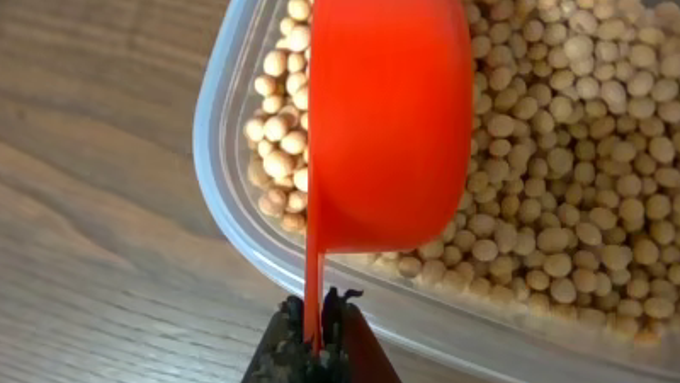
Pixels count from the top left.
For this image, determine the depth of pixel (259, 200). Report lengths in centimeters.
14.5

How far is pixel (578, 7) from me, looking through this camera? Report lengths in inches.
6.2

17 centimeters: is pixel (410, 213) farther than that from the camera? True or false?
False

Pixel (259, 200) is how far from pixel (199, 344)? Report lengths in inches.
3.6

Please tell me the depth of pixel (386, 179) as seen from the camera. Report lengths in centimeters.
9.9

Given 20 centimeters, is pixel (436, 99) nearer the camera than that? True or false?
True

